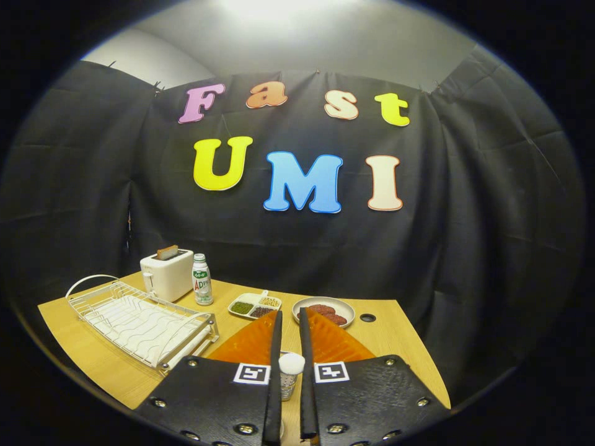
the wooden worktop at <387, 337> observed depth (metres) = 0.433
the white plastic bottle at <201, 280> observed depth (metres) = 0.551
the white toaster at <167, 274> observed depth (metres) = 0.511
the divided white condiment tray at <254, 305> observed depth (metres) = 0.595
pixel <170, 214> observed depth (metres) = 0.864
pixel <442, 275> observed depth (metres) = 0.718
